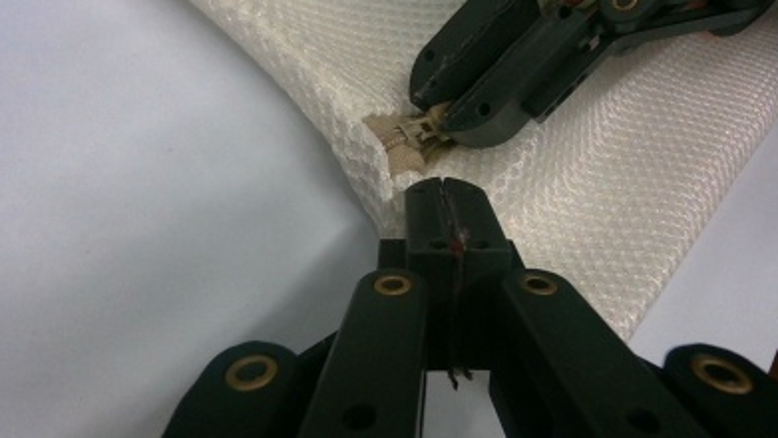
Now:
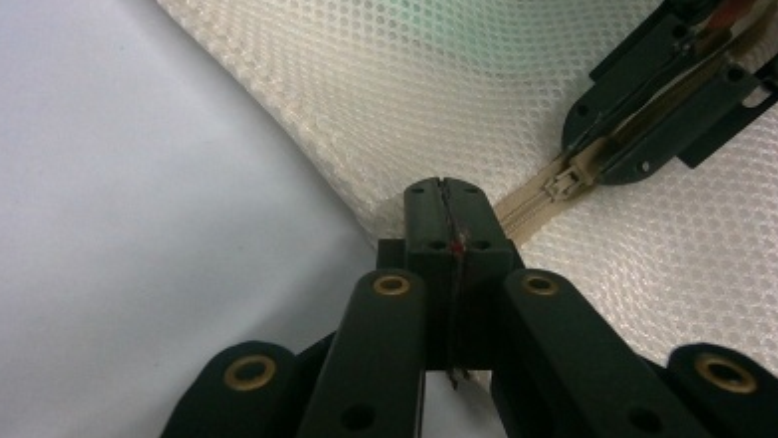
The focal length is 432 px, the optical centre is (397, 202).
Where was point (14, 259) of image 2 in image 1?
out of view
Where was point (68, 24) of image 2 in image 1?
out of view
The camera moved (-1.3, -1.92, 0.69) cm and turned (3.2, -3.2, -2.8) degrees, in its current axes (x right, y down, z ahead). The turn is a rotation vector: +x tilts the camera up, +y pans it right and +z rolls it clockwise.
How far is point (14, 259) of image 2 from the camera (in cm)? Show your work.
Same point in image 1: out of view, so can't triangulate
Depth: about 8.8 cm
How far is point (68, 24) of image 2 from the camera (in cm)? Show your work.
Same point in image 1: out of view, so can't triangulate
Depth: about 12.0 cm
